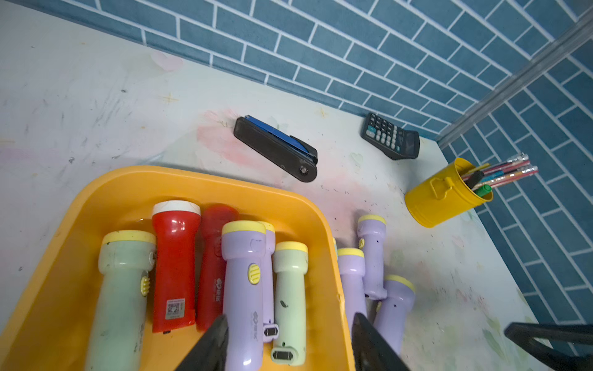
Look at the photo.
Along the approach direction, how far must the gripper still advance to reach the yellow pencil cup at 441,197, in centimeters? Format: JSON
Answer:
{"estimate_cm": 29.1}
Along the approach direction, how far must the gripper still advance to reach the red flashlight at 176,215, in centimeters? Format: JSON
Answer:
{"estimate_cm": 11.9}
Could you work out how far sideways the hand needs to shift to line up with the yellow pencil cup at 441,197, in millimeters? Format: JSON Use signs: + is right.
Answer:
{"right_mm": 290}
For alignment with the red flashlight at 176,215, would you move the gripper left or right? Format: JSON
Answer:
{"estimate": "left"}
